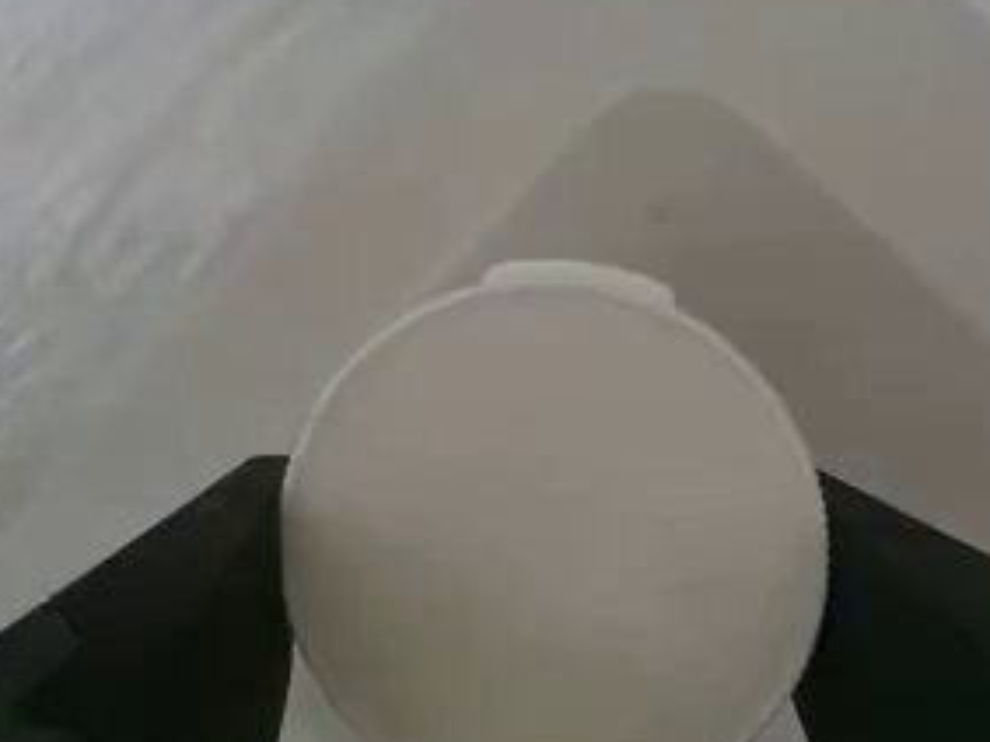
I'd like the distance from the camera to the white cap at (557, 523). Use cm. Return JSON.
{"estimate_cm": 9}
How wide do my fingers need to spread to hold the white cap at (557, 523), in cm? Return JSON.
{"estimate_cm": 5}
